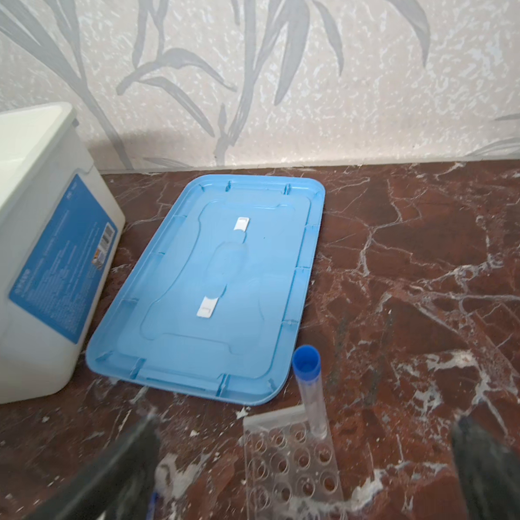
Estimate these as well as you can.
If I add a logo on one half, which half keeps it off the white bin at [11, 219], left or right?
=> right
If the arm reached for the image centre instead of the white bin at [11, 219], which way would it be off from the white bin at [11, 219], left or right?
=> right
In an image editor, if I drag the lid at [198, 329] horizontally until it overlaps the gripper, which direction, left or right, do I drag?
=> right
